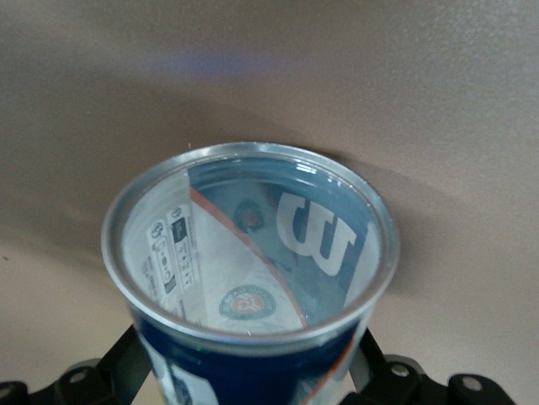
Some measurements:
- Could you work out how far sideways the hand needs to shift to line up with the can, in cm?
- 0.2 cm to the right
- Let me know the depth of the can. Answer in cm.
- 14.3 cm
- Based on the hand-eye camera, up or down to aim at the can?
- up
